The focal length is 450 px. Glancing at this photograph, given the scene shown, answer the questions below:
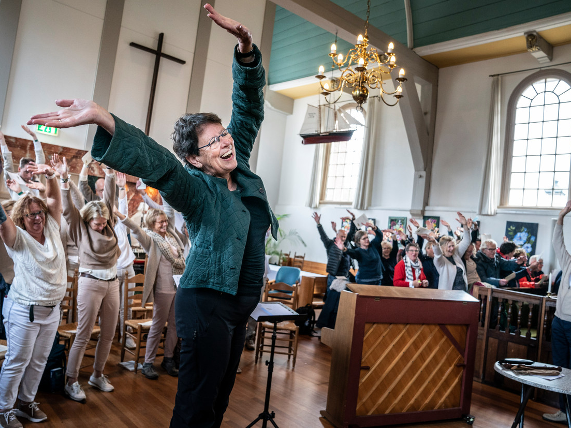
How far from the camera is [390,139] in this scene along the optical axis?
11.1 meters

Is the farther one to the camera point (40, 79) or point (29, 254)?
point (40, 79)

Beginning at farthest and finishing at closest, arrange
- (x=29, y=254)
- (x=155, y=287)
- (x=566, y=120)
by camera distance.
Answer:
(x=566, y=120) → (x=155, y=287) → (x=29, y=254)

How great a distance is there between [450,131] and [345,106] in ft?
10.9

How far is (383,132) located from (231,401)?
8.98 m

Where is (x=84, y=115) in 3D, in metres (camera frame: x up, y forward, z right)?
(0.20, 0.93, -0.41)

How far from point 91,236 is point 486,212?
773cm

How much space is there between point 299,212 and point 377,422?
10240mm

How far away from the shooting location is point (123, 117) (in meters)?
7.08

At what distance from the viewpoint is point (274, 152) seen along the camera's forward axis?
14032 millimetres

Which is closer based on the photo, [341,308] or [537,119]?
[341,308]

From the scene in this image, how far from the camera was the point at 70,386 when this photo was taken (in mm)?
3346

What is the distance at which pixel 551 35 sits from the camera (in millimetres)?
7880

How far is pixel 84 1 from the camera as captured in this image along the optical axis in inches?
262

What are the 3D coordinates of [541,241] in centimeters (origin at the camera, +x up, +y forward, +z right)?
(-50, 811, 471)

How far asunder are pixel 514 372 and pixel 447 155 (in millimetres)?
7620

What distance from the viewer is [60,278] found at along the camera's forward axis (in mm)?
2890

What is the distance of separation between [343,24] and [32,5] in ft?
15.3

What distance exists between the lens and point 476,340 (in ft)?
12.2

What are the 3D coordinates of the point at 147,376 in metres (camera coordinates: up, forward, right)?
(-1.43, 3.96, -1.22)

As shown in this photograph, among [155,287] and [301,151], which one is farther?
[301,151]

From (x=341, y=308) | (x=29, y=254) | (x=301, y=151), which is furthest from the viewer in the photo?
(x=301, y=151)

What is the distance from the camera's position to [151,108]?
7.15 m
